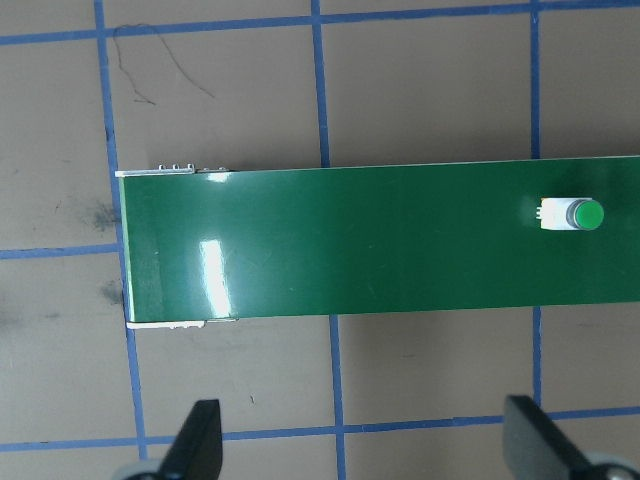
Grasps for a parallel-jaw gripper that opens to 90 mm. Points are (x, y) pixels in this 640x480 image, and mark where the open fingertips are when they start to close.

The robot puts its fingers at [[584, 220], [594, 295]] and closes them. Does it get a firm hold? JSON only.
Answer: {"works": false, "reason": "finger_hits_object"}

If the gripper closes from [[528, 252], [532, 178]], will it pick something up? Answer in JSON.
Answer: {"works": false, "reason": "misses"}

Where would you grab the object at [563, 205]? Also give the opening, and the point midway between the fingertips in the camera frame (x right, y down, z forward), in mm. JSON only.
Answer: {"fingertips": [[565, 240], [572, 187]], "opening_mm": 51, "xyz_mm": [231, -22, 440]}

